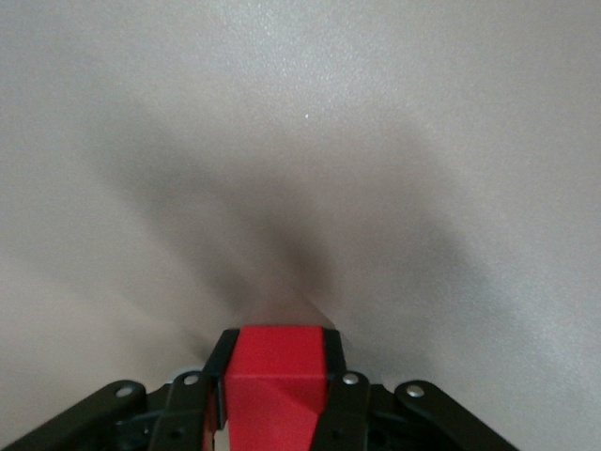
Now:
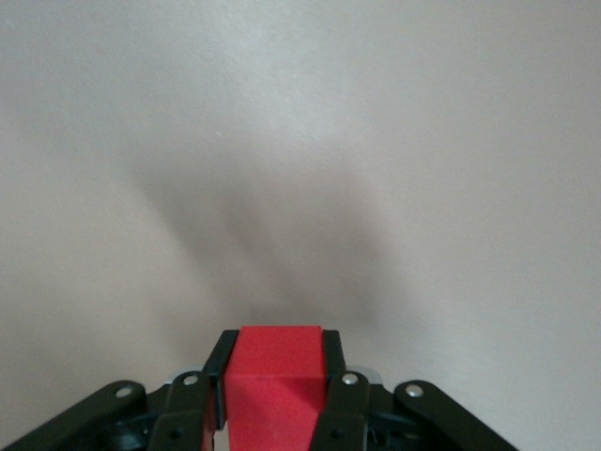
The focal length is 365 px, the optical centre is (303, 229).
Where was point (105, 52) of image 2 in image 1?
[105, 30]
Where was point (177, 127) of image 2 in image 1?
[236, 125]
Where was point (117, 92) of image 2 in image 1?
[137, 90]
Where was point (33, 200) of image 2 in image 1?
[55, 274]
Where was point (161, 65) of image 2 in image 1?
[195, 30]
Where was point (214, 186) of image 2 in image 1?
[309, 206]
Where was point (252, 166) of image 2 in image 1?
[363, 164]
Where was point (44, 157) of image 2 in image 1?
[55, 210]
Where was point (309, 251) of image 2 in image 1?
[470, 277]
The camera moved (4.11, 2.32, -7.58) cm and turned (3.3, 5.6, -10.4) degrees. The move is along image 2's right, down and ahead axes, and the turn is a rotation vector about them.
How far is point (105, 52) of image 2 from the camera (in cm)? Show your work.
Same point in image 1: (105, 30)
Lens distortion: small
With the camera's turn undone = (105, 30) rotated by (-3.3, -5.6, 10.4) degrees = (103, 11)
Parallax in y = 11 − 52 = -41 px
Pixels from centre = 11 − 229 = -218 px
Depth = (focal length × move down − pixels from centre × move ahead) / parallax = (365 × 2.32 − (-218) × (-7.58)) / (-41) = (846.8 − 1652.44) / (-41) = -805.64 / (-41) = 19.6 cm
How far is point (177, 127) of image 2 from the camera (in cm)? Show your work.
Same point in image 1: (236, 125)
Lens distortion: small
With the camera's turn undone = (236, 125) rotated by (-3.3, -5.6, 10.4) degrees = (218, 132)
Parallax in x = 218 − 177 = 41 px
Pixels from centre = 218 − 303 = -85 px
Depth = (focal length × move right − pixels from centre × move ahead) / parallax = (365 × 4.11 − (-85) × (-7.58)) / 41 = (1500.15 − 644.3) / 41 = 855.85 / 41 = 20.9 cm
